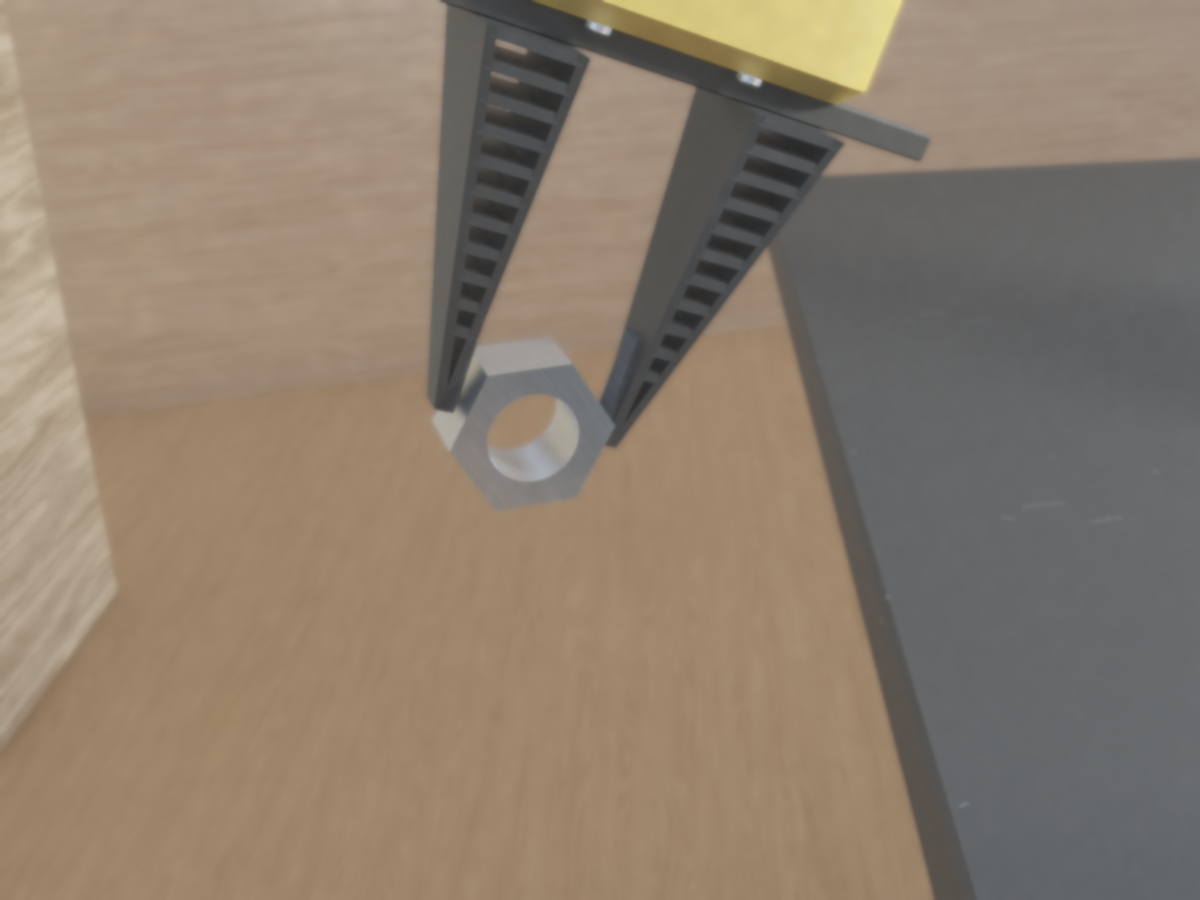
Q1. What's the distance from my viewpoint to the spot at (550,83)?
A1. 289 millimetres

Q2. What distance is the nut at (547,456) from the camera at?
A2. 339 millimetres

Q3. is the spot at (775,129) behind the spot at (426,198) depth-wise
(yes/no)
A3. no

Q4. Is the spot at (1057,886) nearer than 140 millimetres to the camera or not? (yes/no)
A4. no

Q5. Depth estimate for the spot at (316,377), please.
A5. 2675 millimetres

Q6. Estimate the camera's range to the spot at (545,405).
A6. 2522 millimetres

